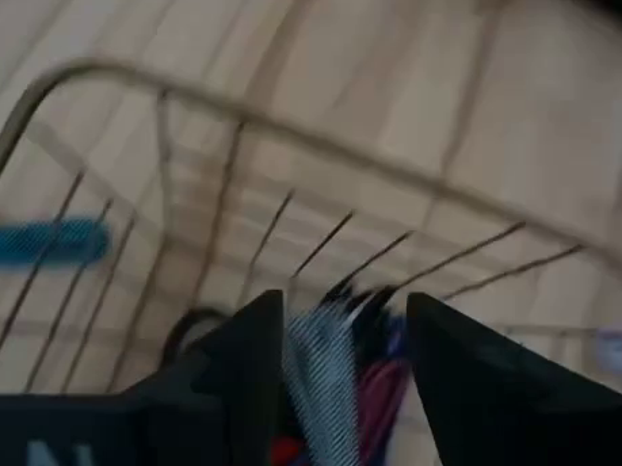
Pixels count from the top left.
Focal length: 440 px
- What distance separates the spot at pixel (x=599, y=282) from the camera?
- Maybe 0.307 meters.
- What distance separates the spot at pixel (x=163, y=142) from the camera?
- Maybe 0.257 meters.
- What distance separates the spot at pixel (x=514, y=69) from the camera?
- Maybe 0.332 meters.
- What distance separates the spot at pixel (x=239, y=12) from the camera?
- Maybe 0.288 meters.
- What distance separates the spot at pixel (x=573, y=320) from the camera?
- Maybe 0.295 meters.
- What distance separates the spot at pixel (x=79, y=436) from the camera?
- Maybe 0.034 meters.
